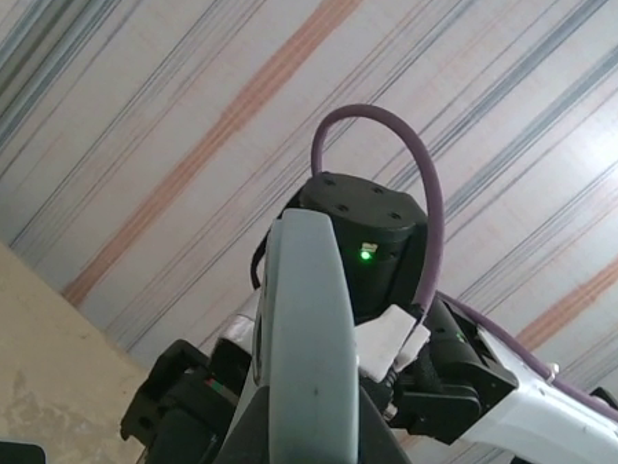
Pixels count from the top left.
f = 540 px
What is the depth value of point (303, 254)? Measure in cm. 9.6
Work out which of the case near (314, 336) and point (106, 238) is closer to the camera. case near (314, 336)
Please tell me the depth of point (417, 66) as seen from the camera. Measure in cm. 69.8
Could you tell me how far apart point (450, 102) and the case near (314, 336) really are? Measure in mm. 681
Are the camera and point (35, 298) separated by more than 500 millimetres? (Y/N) Y
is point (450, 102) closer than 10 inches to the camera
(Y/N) N
